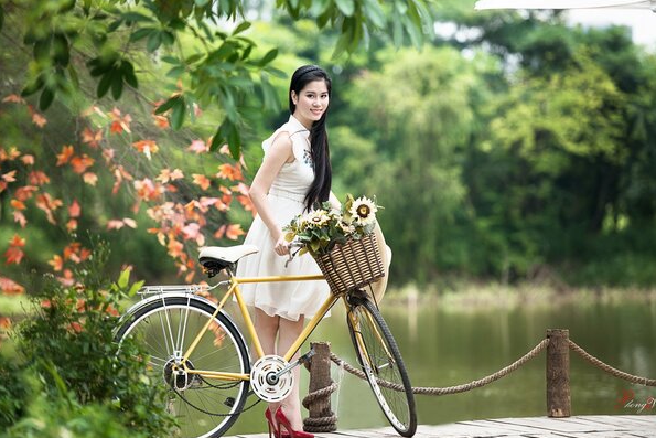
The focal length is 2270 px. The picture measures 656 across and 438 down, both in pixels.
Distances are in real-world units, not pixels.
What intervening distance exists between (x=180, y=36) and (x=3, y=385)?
13.0m

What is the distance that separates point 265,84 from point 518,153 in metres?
53.9

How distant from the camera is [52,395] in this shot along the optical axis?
6.96m

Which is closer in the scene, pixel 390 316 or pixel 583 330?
pixel 583 330

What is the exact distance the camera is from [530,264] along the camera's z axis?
58.7 meters

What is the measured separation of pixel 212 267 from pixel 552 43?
52714 mm

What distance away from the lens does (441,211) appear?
51316 millimetres

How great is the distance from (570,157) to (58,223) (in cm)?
4426

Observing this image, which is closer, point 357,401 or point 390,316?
point 357,401

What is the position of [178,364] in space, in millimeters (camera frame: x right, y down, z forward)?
(-565, 548, 8560)

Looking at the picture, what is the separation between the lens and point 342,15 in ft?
21.3

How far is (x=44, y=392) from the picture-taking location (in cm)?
697

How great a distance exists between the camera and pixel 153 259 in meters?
48.8

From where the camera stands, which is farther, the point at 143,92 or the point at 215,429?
the point at 143,92

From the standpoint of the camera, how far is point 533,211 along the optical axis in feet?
203

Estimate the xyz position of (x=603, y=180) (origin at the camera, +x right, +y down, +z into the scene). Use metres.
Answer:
(7.23, -1.01, 59.64)

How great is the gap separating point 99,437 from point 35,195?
8622 mm

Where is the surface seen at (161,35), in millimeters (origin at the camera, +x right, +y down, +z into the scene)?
(-508, -559, 6942)

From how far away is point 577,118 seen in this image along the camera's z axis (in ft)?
191

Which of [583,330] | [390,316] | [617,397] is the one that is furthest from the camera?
[390,316]

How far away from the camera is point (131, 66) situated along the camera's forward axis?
698cm

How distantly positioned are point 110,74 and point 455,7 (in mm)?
59356

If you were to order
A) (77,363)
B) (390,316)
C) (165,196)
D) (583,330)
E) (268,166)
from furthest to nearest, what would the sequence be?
(390,316) > (583,330) > (165,196) > (268,166) > (77,363)
